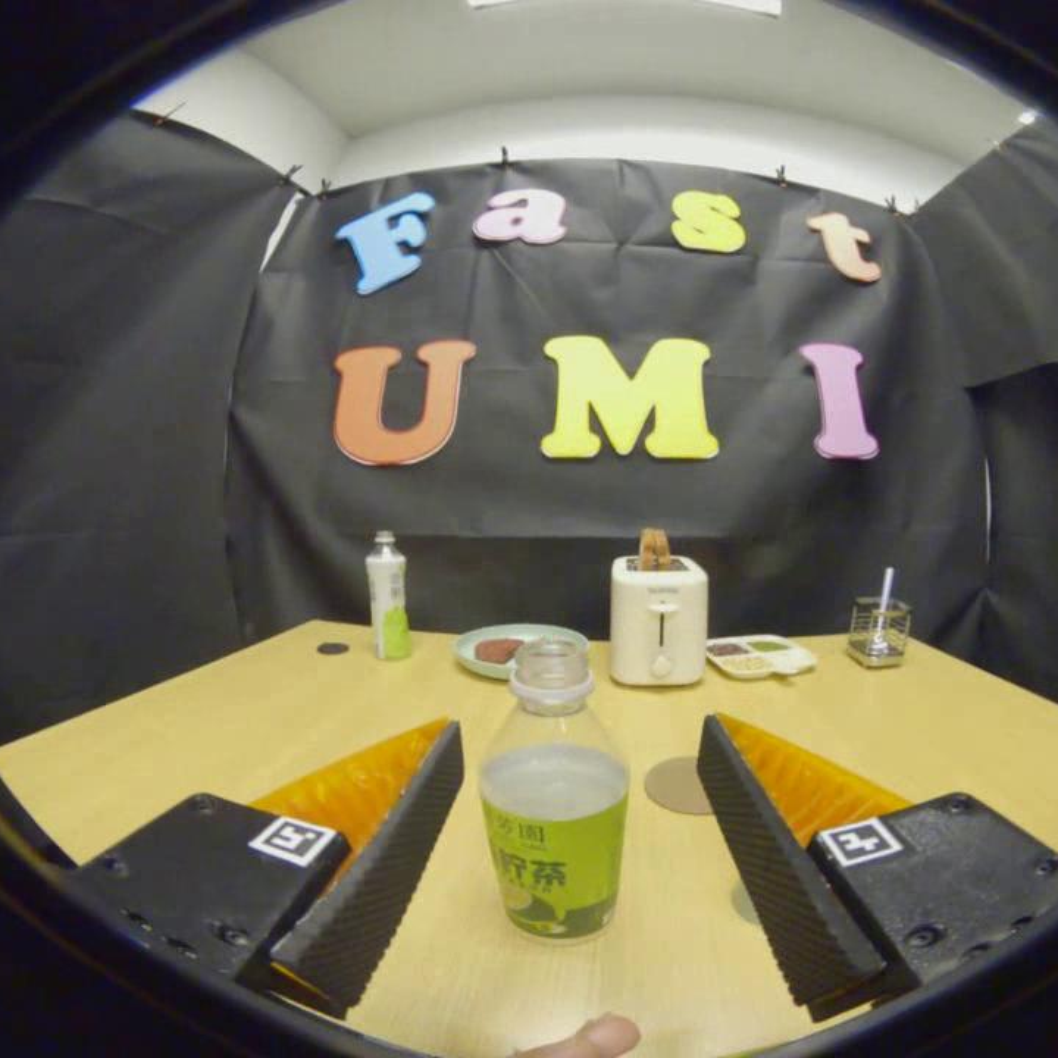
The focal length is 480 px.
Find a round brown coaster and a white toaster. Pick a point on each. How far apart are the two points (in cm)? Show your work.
Round brown coaster: at (670, 783), depth ≈ 33.3 cm
White toaster: at (657, 597), depth ≈ 56.9 cm
Gap in the image plane ≈ 14.8 cm
Depth gap = 56.9 - 33.3 = 23.6 cm
Distance = √(gap in the image plane² + depth gap²) = √(14.8² + 23.6²) = 27.9 cm
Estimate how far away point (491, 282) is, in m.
0.879
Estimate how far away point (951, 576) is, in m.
0.863
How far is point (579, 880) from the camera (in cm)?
12.9
